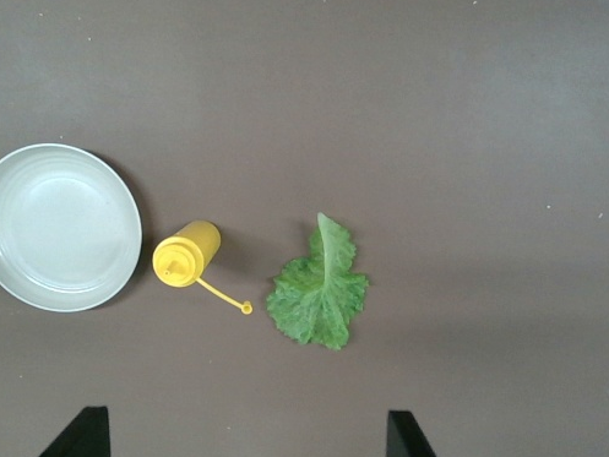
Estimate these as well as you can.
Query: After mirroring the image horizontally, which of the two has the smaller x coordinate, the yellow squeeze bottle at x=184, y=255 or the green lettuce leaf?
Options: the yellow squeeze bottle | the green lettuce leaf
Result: the green lettuce leaf
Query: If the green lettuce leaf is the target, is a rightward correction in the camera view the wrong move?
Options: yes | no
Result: no
